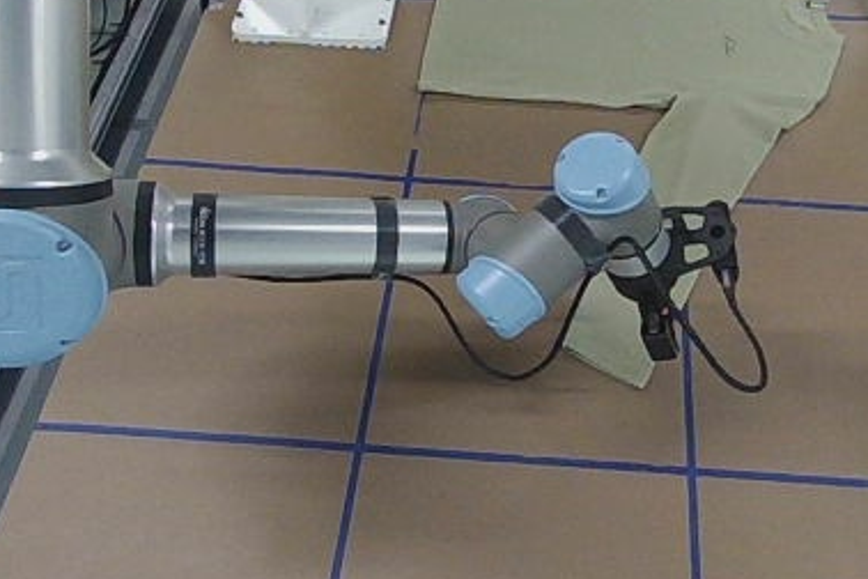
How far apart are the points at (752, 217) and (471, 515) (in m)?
0.572
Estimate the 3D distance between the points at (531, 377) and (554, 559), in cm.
21.7
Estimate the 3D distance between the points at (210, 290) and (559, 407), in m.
0.497
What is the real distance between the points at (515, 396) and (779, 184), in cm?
51.1
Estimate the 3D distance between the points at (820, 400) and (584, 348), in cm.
30.1
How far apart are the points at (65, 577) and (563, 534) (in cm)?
55.4
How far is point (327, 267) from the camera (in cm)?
79.6
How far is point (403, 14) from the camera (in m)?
1.459
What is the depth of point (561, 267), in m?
0.715
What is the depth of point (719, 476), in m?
1.003
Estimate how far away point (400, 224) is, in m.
0.808
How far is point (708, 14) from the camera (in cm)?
145.4
